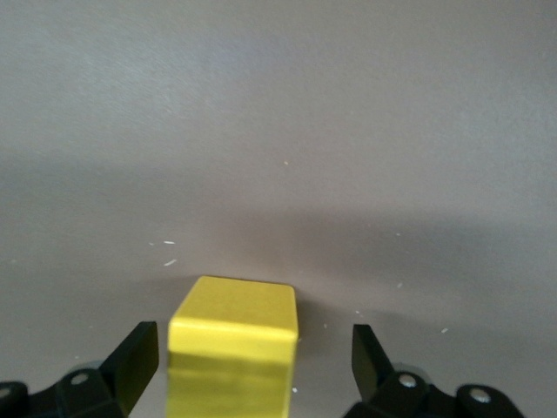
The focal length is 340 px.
Ranking the block near <233, 338> and point <516, 376> by depth, the farther comes out as point <516, 376>.
The distance between the lens and point <83, 176> is 0.167 m.
Depth-wise, point <335, 258> exceeds point <152, 342> by 0.026 m.
From where the picture was taken, point <111, 13> is about 0.154 m away.
The camera is separated from point <104, 152> by 0.165 m.
The scene depth at point <118, 336> is 0.180 m.
A straight line from the block near <233, 338> to point <516, 376> would be 0.158 m long.
